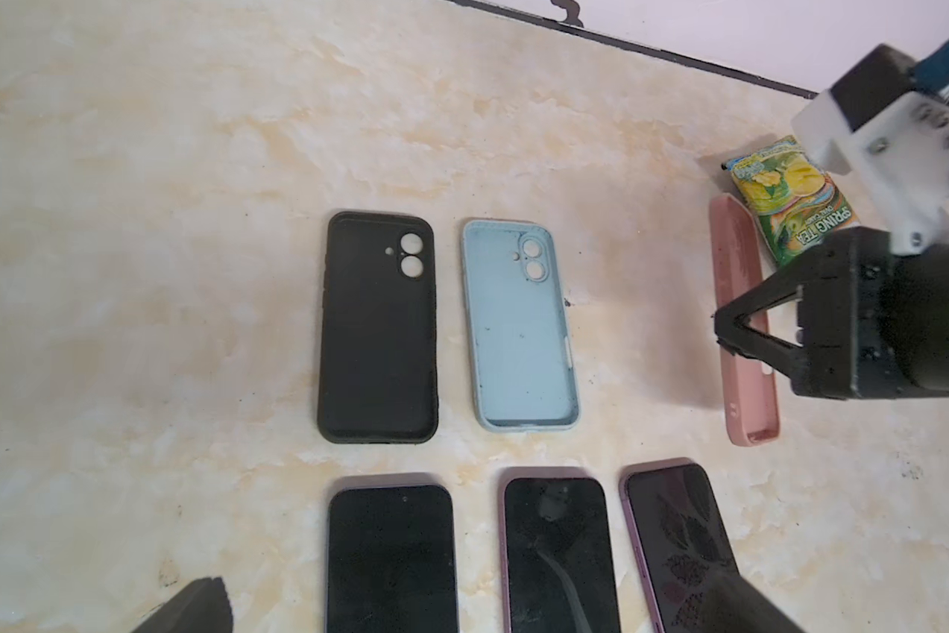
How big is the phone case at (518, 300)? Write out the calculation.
Real span: about 15.1 cm
Edges: (512, 221), (528, 429)
Apparent span = sqrt((528 - 512)^2 + (429 - 221)^2) = 209 px
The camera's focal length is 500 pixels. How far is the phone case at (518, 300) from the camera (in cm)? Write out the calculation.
Distance from the camera = focal length * real span / apparent span = 500 * 15.1 / 209 = 36.1 cm
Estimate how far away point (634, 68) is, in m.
0.52
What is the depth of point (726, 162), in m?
0.47
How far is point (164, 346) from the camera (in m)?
0.29
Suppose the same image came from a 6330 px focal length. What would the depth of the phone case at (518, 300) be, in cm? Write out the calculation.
Distance from the camera = focal length * real span / apparent span = 6330 * 15.1 / 209 = 457.3 cm
